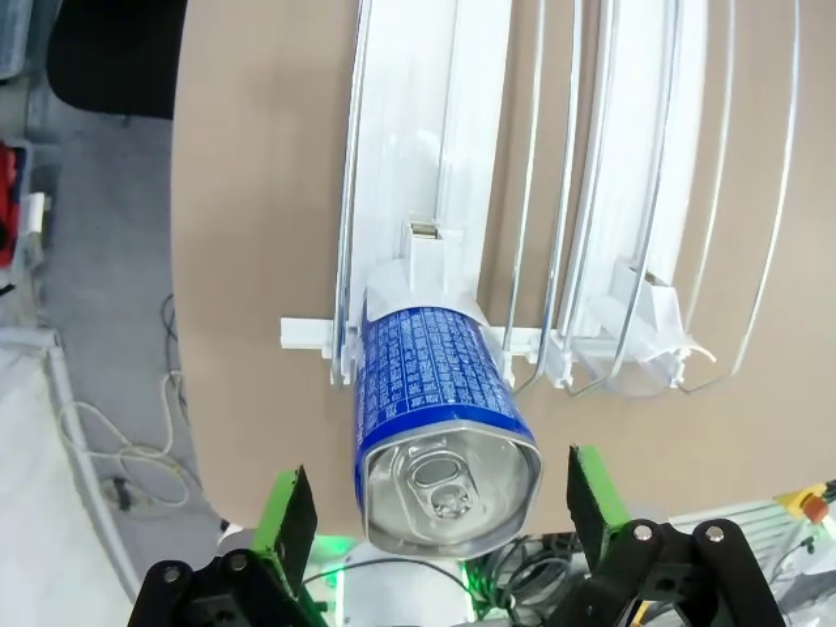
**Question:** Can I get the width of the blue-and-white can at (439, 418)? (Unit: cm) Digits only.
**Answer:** 4.6

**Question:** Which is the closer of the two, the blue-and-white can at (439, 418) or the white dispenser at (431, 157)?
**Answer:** blue-and-white can

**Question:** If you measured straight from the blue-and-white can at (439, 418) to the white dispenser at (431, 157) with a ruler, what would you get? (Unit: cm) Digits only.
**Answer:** 14.4

